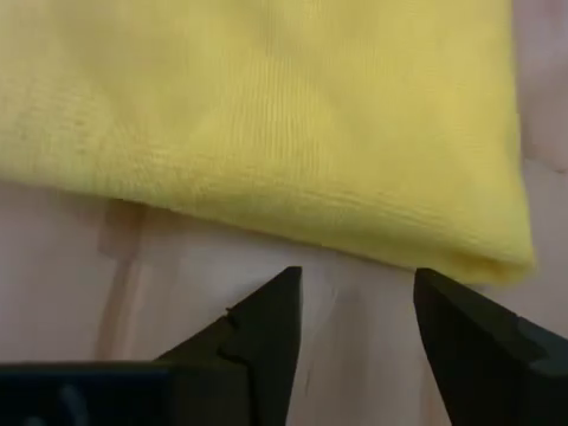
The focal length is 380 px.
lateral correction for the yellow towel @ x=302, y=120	left
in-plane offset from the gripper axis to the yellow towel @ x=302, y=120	left 1.7 centimeters and up 4.4 centimeters
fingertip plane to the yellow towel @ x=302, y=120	1.9 centimeters
